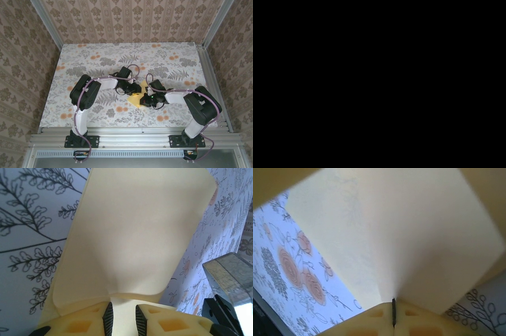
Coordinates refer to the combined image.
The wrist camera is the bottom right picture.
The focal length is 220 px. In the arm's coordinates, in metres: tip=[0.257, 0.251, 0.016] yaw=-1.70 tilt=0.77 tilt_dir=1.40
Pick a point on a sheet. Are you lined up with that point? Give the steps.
Sheet: pixel (423, 241)
Spot straight below the gripper: (402, 306)
Gap right in the picture ~ 0.010 m
Gap up in the picture ~ 0.036 m
Picture right, in the arm's axes = (cos(yaw), sin(yaw)) = (cos(-1.70), sin(-1.70)) = (-0.129, -0.992)
Picture up, in the arm's axes = (-sin(yaw), cos(yaw)) = (0.992, -0.129)
Move = gap right * picture right + gap up * picture up = 0.010 * (-0.129, -0.992) + 0.036 * (0.992, -0.129) = (0.034, -0.015) m
Target = tip + move = (0.257, 0.251) + (0.034, -0.015) = (0.291, 0.236) m
Distance to move = sqrt(0.034**2 + (-0.015)**2) = 0.037 m
Lined up (within 0.02 m)? 0.037 >= 0.02, so no
